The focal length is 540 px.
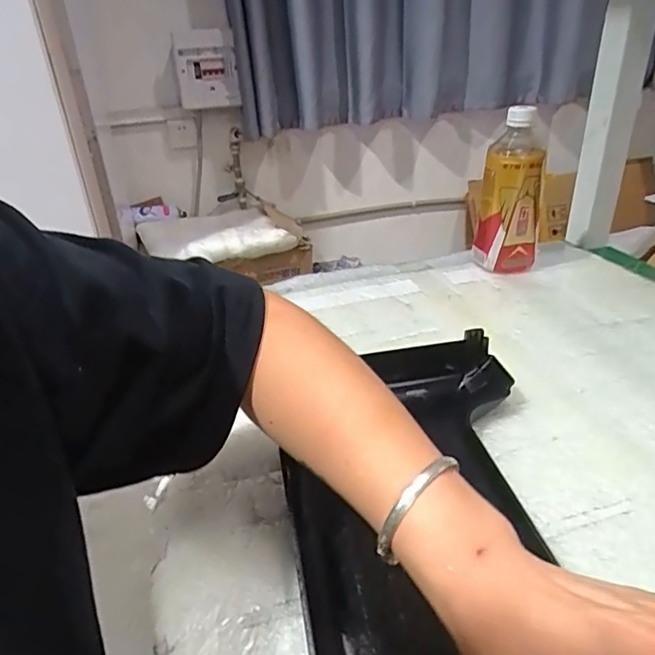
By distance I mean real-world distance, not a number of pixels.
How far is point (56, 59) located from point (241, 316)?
3.698 ft

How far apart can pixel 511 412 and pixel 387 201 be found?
168.0 cm

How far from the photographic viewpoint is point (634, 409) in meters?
0.423

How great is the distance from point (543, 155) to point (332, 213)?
1.403 m

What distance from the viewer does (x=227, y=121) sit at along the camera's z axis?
65.05 inches

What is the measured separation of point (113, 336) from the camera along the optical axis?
0.240 m

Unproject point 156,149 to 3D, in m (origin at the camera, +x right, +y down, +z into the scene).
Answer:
(-0.543, -0.568, 1.714)

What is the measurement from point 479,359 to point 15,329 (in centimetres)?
34.8

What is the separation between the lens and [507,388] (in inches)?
16.60

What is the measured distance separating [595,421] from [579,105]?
1.939 meters

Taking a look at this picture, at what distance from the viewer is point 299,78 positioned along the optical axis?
63.06 inches

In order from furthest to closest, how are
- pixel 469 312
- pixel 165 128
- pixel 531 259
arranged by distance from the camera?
1. pixel 165 128
2. pixel 531 259
3. pixel 469 312

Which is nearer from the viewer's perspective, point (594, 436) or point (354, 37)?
point (594, 436)

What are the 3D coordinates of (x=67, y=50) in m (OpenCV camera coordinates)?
(-0.553, -0.589, 1.145)

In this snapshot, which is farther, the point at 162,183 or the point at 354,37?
the point at 162,183

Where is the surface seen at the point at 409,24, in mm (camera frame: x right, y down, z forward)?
(238, -880, 1562)

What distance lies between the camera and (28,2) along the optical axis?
104.9 centimetres

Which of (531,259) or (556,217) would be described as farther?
(556,217)

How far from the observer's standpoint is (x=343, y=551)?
1.022 ft

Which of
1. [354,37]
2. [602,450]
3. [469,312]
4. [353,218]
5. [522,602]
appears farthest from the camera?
[353,218]

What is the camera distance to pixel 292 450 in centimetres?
28.8

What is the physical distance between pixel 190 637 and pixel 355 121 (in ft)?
5.442

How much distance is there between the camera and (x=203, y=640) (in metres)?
0.282
